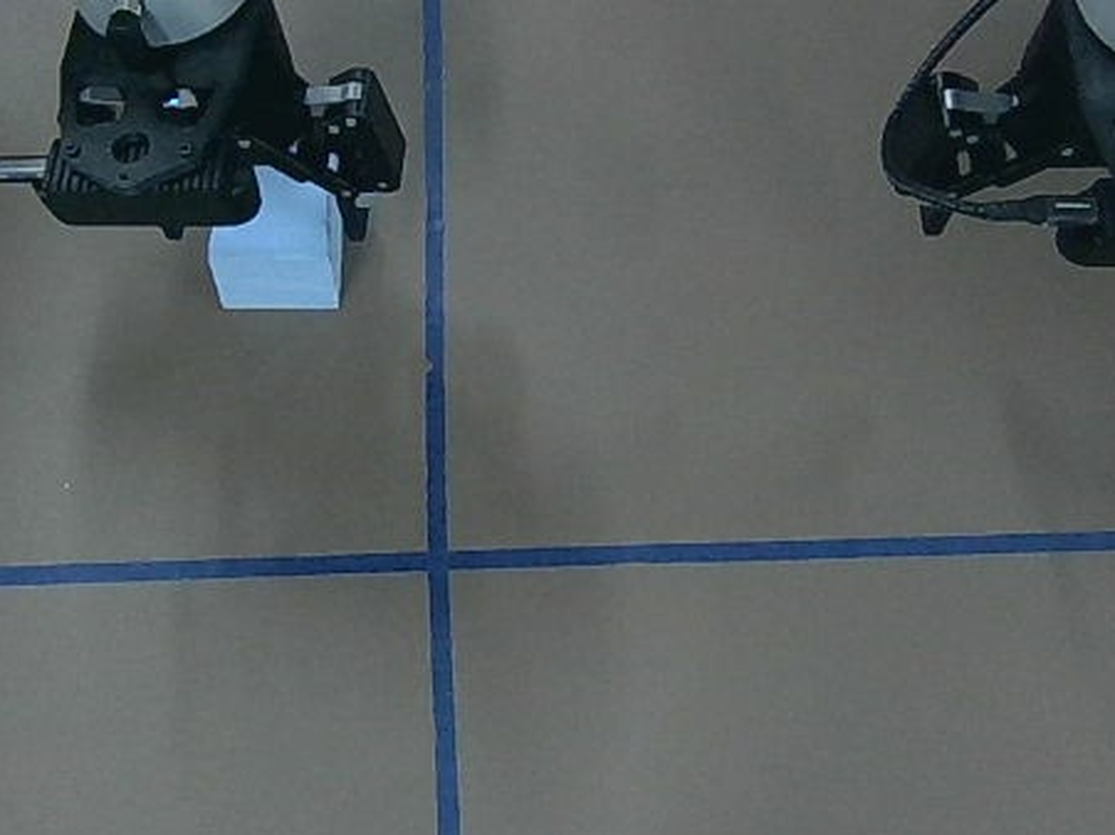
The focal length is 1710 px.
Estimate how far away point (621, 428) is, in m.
0.873
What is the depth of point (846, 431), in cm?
87.4
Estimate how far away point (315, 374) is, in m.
0.872
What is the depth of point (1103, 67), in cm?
64.5
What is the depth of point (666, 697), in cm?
81.2
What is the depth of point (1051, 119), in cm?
67.9
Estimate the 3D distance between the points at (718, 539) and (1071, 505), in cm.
18.1
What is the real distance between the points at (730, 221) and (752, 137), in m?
0.053
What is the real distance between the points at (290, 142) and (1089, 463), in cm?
43.5
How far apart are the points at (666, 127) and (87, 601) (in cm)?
39.5
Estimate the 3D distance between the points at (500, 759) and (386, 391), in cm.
19.6
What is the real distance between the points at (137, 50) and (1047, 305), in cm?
50.1
